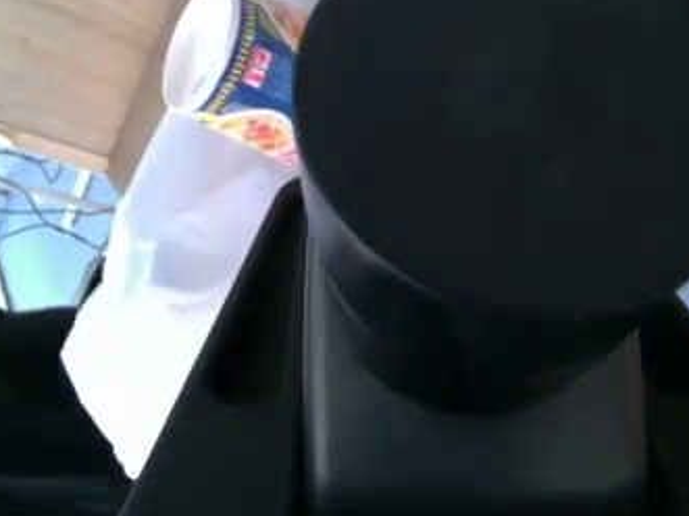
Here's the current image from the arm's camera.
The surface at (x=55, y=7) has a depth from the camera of 62.1 centimetres.
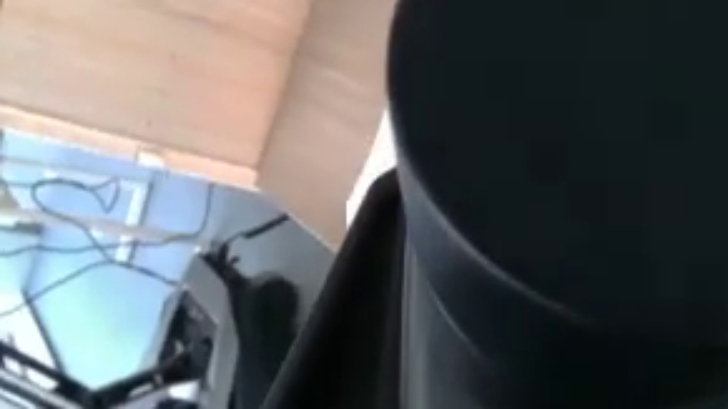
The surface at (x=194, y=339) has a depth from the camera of 199.0 centimetres.
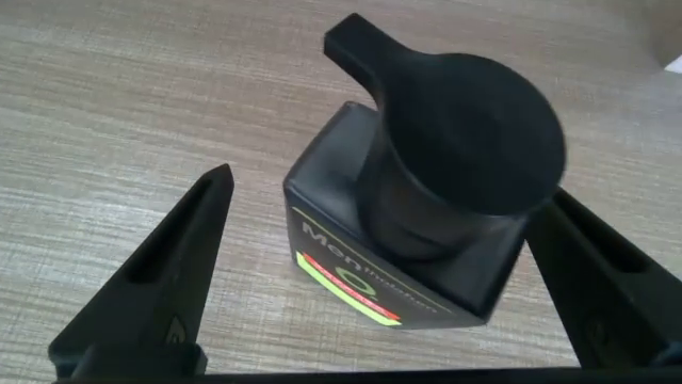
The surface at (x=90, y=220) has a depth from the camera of 16.9 centimetres.
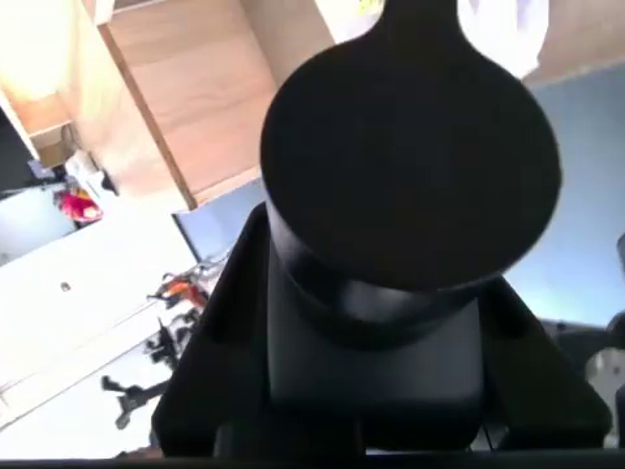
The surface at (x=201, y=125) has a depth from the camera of 72.5 centimetres.
